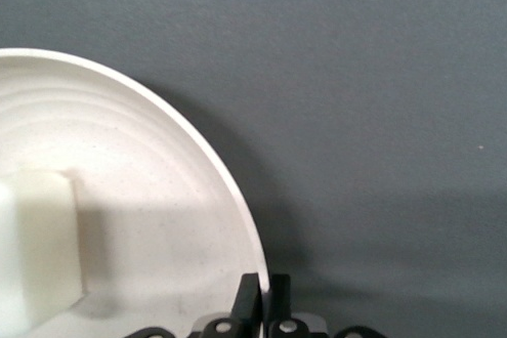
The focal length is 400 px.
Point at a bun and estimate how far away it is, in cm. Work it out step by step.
Position in the image: (15, 254)
Opposite edges: (17, 175), (17, 335)
Size in pixels = 335 - 175 = 160 px
Physical size ≈ 5.8 cm
Depth = focal length * physical size / size in pixels = 400 * 5.8 / 160 = 14.5 cm
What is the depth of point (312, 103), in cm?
16.0
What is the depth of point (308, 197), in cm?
16.7
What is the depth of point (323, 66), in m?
0.16
